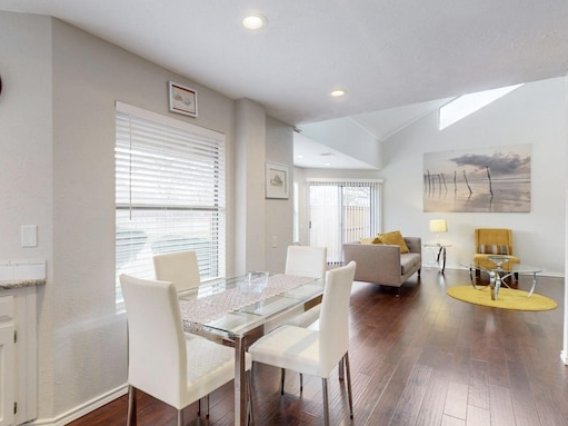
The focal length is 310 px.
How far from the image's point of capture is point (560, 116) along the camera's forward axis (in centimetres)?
554

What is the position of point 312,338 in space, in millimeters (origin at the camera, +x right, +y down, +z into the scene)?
(182, 777, 1896)

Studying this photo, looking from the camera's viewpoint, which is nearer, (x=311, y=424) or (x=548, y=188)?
(x=311, y=424)

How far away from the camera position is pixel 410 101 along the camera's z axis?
317cm

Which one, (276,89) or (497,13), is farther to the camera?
(276,89)

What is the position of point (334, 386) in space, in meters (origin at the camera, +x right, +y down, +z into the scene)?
(0.36, 1.24, 2.19)

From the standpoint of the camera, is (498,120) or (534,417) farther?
(498,120)

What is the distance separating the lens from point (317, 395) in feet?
6.81

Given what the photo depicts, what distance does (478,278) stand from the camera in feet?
18.5

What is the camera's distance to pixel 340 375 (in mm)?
2314

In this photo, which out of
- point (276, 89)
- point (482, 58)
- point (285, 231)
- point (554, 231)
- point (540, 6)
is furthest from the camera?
point (554, 231)

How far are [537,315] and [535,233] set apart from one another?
9.88 ft

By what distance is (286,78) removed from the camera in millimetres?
2615

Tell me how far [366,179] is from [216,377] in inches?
259

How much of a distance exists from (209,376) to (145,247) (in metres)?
1.26

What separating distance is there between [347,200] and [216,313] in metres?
6.26

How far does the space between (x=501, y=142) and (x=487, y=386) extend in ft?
18.4

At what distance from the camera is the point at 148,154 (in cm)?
241

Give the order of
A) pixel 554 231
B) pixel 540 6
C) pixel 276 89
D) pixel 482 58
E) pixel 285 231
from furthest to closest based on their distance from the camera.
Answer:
pixel 554 231 > pixel 285 231 > pixel 276 89 > pixel 482 58 > pixel 540 6

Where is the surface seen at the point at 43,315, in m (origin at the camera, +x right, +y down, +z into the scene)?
(-1.37, 0.59, 1.82)

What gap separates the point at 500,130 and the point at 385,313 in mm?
4888

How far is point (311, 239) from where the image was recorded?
7.79 m

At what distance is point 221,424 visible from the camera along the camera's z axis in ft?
5.99
